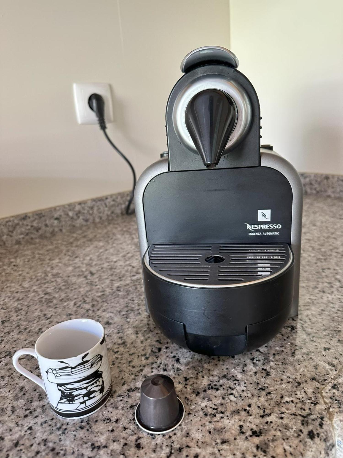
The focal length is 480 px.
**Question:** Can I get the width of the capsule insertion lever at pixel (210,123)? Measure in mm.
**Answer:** roughly 44 millimetres

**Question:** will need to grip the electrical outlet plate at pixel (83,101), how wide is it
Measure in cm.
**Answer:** roughly 7.5 centimetres

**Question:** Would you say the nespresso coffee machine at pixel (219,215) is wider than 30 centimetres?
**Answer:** no

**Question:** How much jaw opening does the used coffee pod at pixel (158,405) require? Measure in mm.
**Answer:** roughly 37 millimetres

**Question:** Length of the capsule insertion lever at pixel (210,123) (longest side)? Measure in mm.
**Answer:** roughly 70 millimetres

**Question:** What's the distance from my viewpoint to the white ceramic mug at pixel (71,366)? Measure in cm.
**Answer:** roughly 38.6 centimetres

